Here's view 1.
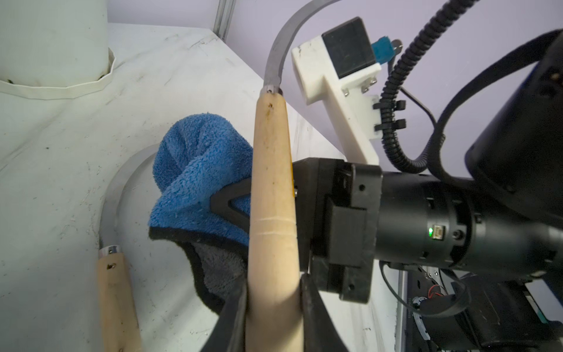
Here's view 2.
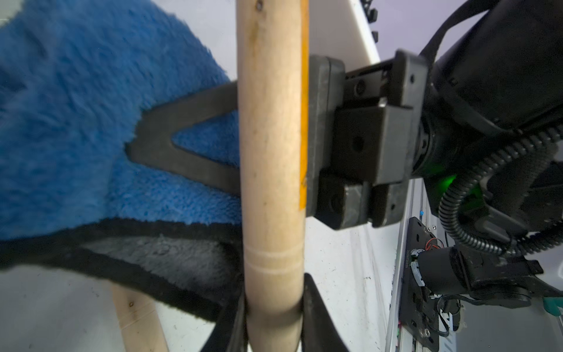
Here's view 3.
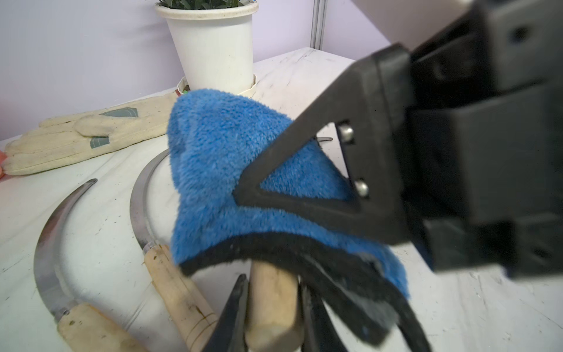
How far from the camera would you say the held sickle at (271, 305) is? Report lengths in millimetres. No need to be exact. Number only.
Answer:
74
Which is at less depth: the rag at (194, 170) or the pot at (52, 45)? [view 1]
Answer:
rag
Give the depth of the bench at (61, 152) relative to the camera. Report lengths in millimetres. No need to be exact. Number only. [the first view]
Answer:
221
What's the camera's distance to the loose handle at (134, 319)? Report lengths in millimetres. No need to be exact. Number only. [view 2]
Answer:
145
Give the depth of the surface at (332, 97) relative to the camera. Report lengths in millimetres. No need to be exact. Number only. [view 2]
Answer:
85
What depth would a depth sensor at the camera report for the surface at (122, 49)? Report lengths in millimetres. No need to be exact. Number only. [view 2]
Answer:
62
